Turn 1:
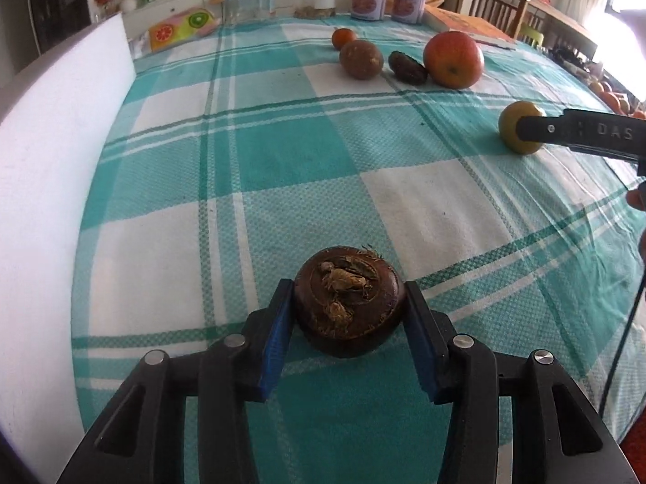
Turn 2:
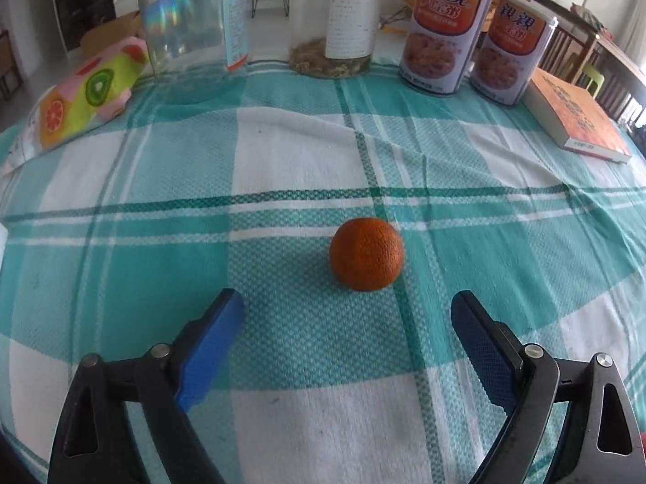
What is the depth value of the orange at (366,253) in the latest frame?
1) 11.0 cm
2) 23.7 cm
1
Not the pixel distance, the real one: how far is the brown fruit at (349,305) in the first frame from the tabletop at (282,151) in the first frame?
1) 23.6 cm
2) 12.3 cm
2
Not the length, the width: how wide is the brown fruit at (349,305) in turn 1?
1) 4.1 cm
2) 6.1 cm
1
